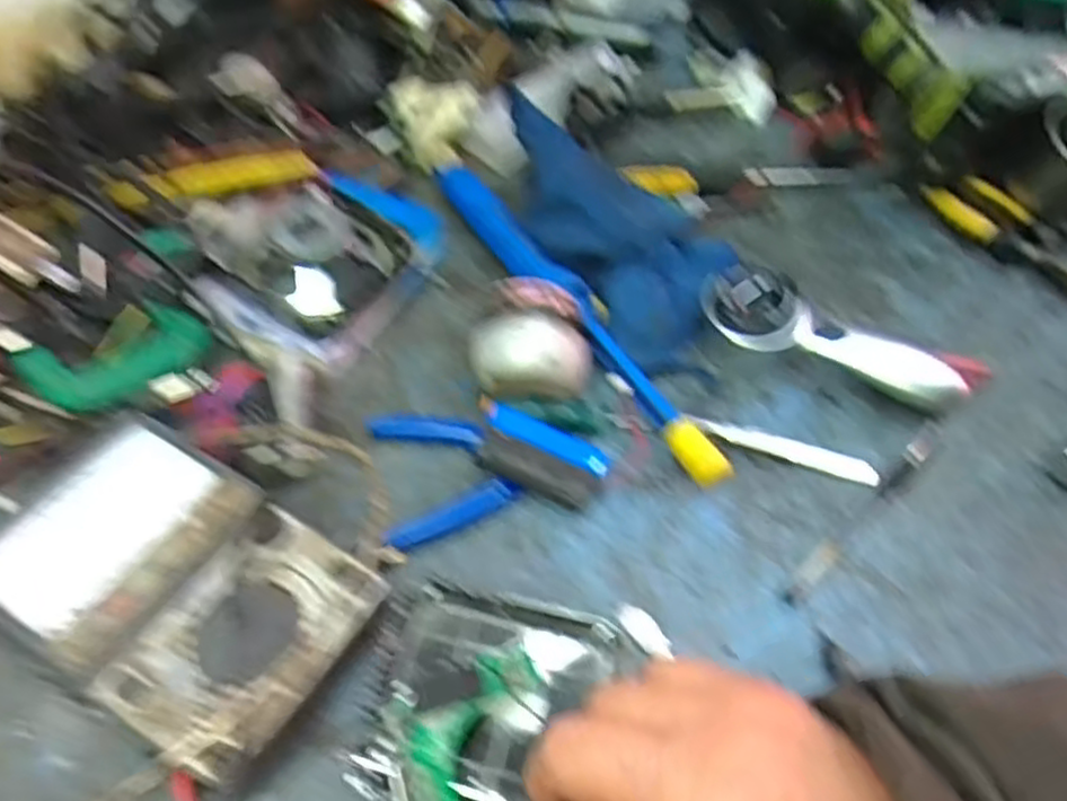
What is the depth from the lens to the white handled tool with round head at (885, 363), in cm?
49.3
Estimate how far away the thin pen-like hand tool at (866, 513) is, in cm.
44.6
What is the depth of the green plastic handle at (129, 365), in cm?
47.7
